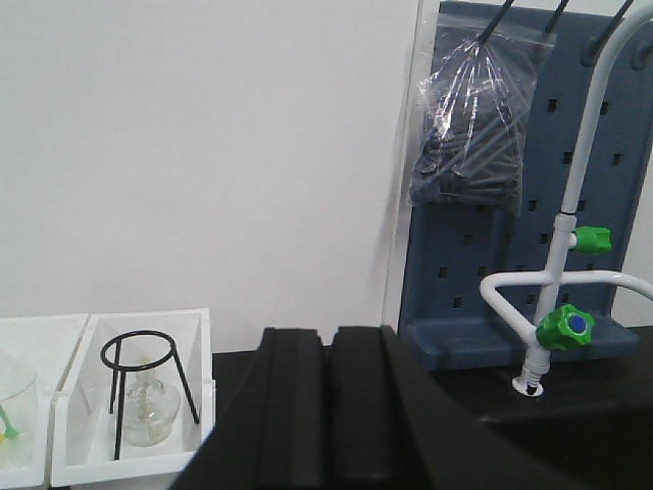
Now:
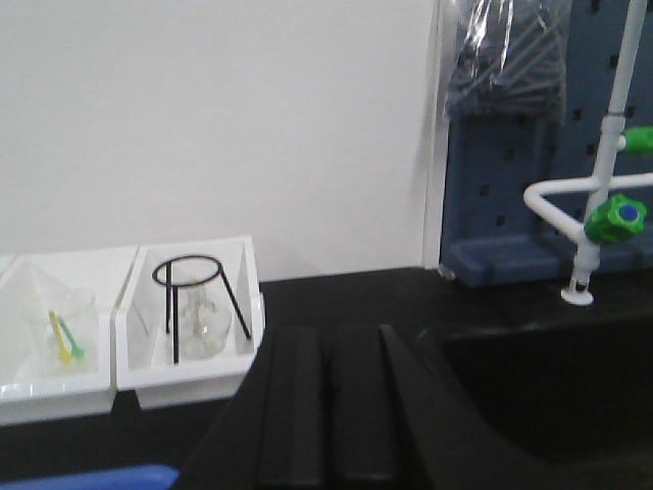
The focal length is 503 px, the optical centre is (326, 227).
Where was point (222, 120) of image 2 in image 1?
[187, 191]
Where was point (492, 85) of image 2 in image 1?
[454, 175]
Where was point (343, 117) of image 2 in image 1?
[309, 194]
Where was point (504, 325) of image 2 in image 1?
hidden
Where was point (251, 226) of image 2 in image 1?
[209, 296]
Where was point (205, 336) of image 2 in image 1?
[151, 420]
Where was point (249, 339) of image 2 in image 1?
[197, 424]
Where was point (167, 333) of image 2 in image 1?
[111, 414]
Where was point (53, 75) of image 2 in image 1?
[14, 137]
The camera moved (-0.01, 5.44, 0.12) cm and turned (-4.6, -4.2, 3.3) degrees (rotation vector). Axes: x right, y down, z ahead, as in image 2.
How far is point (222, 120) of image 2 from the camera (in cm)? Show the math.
Same point in image 1: (187, 191)
Lens distortion: small
Corrected for the turn = (187, 191) rotated by (4.6, 4.2, -3.3) degrees = (222, 158)
Parallax in y = 158 − 120 = 38 px
Pixels from centre = 158 − 227 = -69 px
Depth = (focal length × move down − pixels from centre × move ahead) / parallax = (503 × 5.44 − (-69) × 0.12) / 38 = (2736.32 − (-8.28)) / 38 = 2744.6 / 38 = 72.2 cm
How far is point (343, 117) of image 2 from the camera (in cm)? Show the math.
Same point in image 1: (309, 194)
Lens distortion: small
Corrected for the turn = (309, 194) rotated by (4.6, 4.2, -3.3) degrees = (343, 153)
Parallax in y = 153 − 117 = 36 px
Pixels from centre = 153 − 227 = -74 px
Depth = (focal length × move down − pixels from centre × move ahead) / parallax = (503 × 5.44 − (-74) × 0.12) / 36 = (2736.32 − (-8.88)) / 36 = 2745.2 / 36 = 76.3 cm
